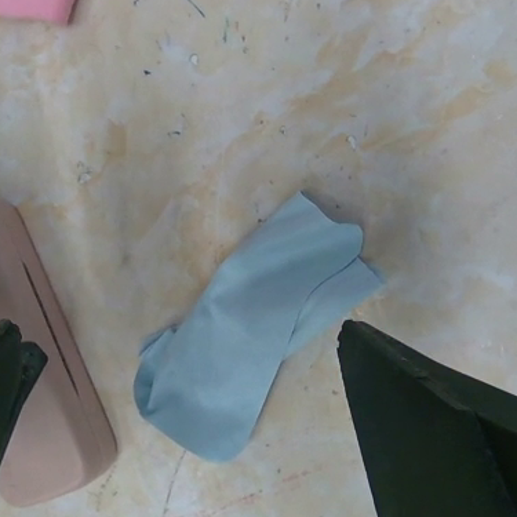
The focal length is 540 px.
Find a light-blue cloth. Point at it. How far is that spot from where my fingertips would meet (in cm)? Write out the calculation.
Where the fingertips would meet: at (183, 330), depth ≈ 14.9 cm
Light-blue cloth: at (297, 276), depth ≈ 22.7 cm
Ahead = object depth - fingertip depth = 22.7 - 14.9 = 7.8 cm
Right of the fingertips ≈ 4.6 cm
Down from the fingertips ≈ -1.2 cm
Distance = √(ahead² + right² + down²) = √(7.8² + 4.6² + (-1.2)²) = 9.1 cm
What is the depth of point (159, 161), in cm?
26.5
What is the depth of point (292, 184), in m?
0.236
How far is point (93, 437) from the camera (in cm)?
27.6
